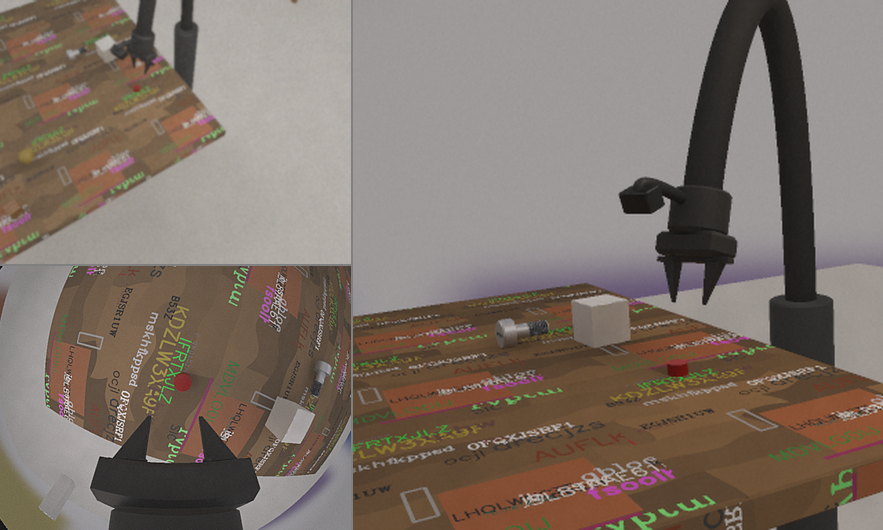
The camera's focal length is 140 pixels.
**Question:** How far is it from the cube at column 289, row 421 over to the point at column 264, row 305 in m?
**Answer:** 0.173 meters

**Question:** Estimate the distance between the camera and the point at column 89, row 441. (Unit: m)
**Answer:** 1.408 meters

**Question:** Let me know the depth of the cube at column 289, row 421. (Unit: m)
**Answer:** 0.144 meters

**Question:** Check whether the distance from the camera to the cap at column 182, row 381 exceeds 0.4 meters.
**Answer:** no

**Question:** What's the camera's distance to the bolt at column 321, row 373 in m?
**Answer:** 0.138 meters

